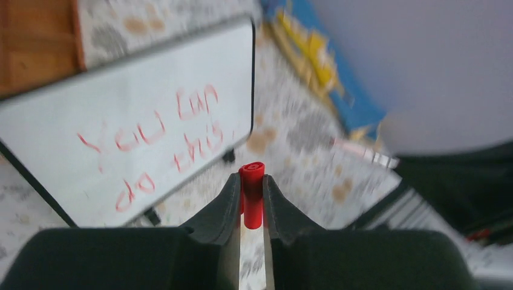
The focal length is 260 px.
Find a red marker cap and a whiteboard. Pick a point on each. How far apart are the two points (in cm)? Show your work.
Red marker cap: at (251, 171), depth ≈ 14.0 cm
Whiteboard: at (111, 135), depth ≈ 26.3 cm
Difference across the image ≈ 14.8 cm
Depth difference = 26.3 − 14.0 = 12.3 cm
Total distance = √(difference across the image² + depth difference²) = √(14.8² + 12.3²) = 19.2 cm
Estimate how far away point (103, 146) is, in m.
0.263
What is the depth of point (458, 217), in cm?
22.5
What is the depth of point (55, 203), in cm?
25.3
